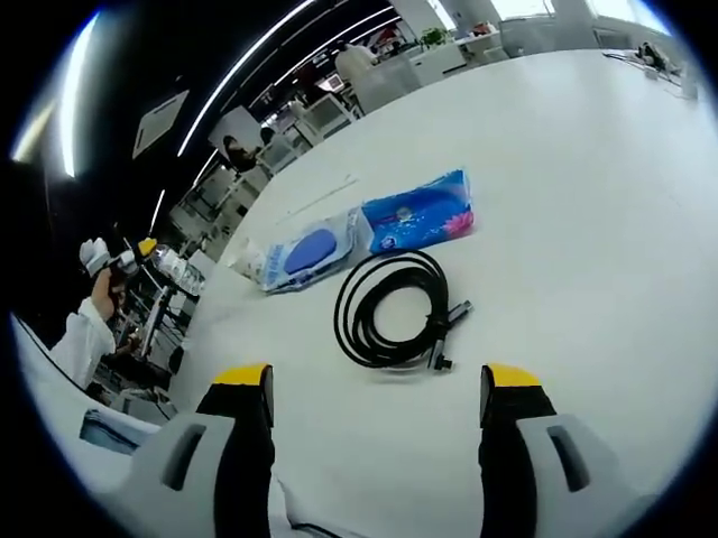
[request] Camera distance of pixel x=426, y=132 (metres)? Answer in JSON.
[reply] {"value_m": 0.436}
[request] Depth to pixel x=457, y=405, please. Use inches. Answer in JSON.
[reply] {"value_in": 5.6}
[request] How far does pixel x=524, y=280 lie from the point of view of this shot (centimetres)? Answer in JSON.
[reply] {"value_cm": 16.7}
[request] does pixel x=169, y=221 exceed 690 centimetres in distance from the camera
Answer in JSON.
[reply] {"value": false}
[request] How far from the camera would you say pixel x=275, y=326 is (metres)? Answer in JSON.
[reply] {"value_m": 0.329}
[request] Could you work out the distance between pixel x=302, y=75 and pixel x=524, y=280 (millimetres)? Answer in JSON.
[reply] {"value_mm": 3699}
